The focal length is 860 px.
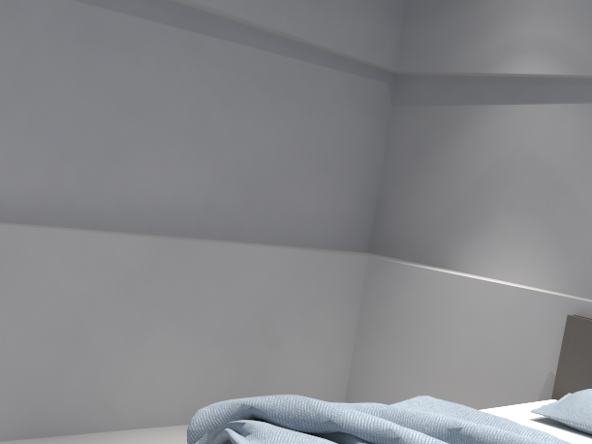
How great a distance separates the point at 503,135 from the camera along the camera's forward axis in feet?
15.3

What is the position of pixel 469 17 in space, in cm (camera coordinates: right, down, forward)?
(96, -113, 477)

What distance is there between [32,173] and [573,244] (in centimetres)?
263

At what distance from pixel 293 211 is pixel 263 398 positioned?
2160 millimetres

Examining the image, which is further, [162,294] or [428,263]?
[428,263]

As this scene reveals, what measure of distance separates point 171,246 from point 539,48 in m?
2.16

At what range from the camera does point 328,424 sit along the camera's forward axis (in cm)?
257

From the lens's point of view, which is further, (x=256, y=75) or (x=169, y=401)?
(x=256, y=75)

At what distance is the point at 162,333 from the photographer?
4039 mm

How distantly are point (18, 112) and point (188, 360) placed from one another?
1.42m

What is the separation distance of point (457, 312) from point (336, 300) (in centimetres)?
68

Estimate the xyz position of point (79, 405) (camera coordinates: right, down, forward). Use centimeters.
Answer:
(-95, 81, 380)

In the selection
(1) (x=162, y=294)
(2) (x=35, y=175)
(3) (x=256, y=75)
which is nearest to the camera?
(2) (x=35, y=175)

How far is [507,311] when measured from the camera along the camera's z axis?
172 inches

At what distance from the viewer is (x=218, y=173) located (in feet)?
14.3

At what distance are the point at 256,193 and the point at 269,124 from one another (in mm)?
371

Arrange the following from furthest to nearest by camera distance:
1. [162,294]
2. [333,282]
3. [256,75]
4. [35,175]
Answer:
[333,282] → [256,75] → [162,294] → [35,175]

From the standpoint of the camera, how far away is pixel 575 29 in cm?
435

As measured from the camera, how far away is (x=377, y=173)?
5226mm

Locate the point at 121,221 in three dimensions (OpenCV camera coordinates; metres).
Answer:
(-0.81, 0.00, 3.98)

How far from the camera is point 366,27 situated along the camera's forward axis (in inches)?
191

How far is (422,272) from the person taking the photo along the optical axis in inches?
185

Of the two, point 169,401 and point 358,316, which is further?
point 358,316
